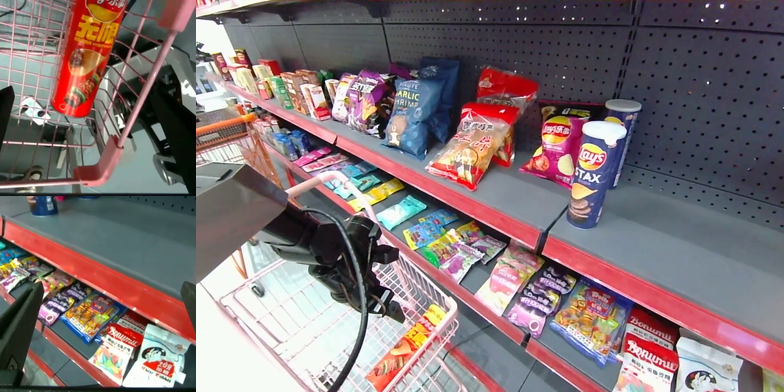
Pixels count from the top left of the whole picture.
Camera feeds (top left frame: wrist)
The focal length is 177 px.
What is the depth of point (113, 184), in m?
1.40
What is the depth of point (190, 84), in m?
0.83
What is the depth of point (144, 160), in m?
1.29
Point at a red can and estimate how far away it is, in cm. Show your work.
Position in the image: (84, 60)
Edges: (64, 47), (107, 61)
Size in pixels = sqrt((107 - 64)^2 + (61 - 47)^2) = 45 px
True size: about 6.0 cm
Depth = focal length * true size / size in pixels = 177 * 6.0 / 45 = 23.6 cm
